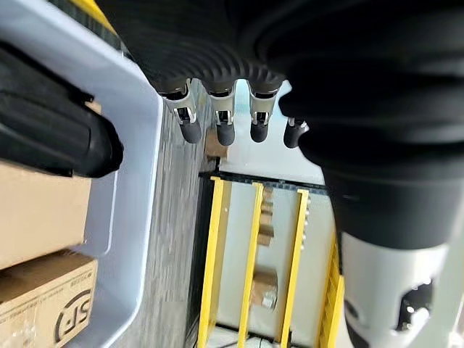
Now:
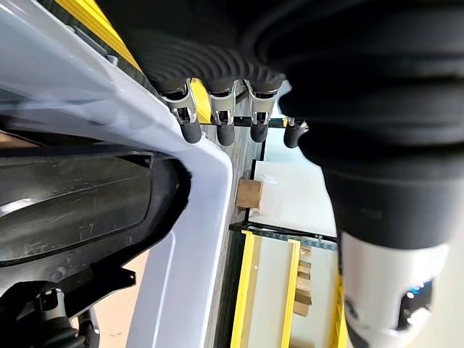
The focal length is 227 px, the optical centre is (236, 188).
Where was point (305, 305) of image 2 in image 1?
[268, 237]
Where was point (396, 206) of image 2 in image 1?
on the gripper
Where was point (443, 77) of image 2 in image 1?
on the gripper
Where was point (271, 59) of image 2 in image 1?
on the gripper
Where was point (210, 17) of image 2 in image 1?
on the gripper
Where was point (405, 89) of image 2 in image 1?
on the gripper
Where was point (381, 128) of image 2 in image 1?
on the gripper
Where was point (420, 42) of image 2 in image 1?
on the gripper
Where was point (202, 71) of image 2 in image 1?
on the gripper
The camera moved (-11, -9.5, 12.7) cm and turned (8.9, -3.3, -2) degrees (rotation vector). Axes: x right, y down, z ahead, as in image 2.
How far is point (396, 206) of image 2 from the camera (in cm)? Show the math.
Match in image 1: it moves with the camera, so can't triangulate
Depth by eye ≈ 5.1 cm
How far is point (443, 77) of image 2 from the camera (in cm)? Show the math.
Match in image 1: it moves with the camera, so can't triangulate
Depth by eye ≈ 4.2 cm
